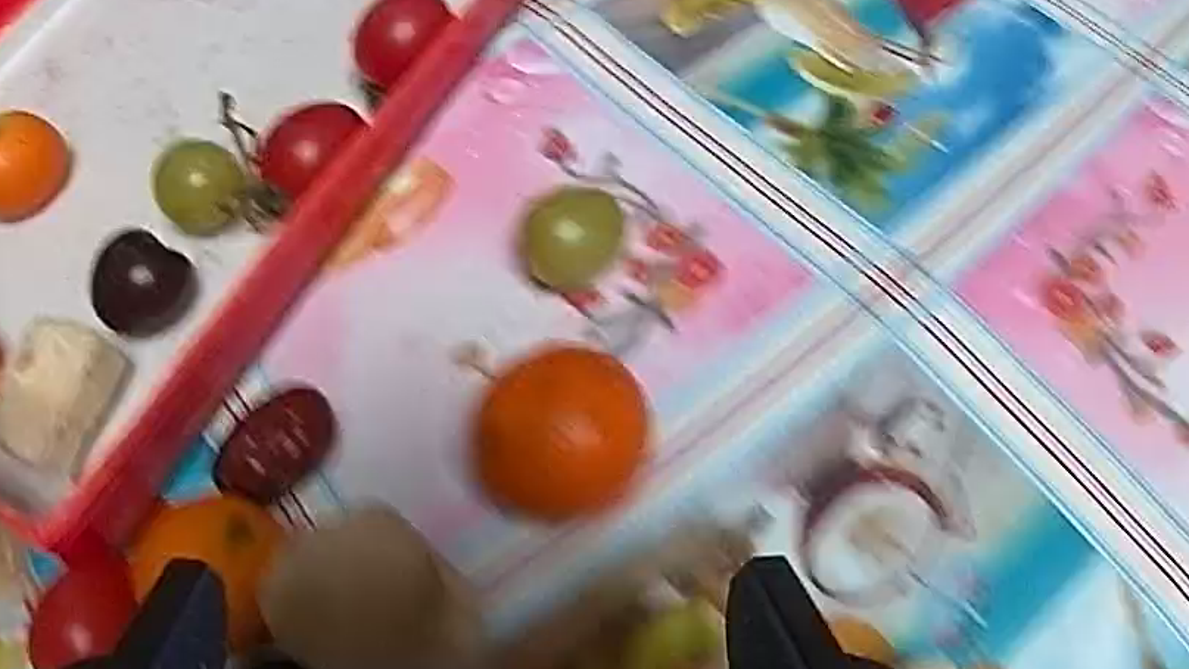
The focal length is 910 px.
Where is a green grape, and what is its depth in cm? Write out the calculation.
Pixel: (575, 237)
Endpoints: (555, 292), (584, 186)
Size in the image = √((584 − 555)² + (292 − 186)²) = 110 px
Real size ≈ 2.5 cm
Depth = focal length × real size ÷ size in the image = 910 × 2.5 ÷ 110 = 20.7 cm
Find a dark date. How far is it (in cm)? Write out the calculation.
Pixel: (277, 439)
Endpoints: (241, 413), (308, 480)
Size in the image = √((308 − 241)² + (480 − 413)²) = 95 px
Real size ≈ 2.1 cm
Depth = focal length × real size ÷ size in the image = 910 × 2.1 ÷ 95 = 20.1 cm
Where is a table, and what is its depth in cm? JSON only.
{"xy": [1147, 289], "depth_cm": 18.0}
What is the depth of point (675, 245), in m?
0.219
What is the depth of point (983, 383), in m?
0.179
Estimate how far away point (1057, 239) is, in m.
0.194
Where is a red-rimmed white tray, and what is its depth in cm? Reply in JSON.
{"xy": [336, 201], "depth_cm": 22.0}
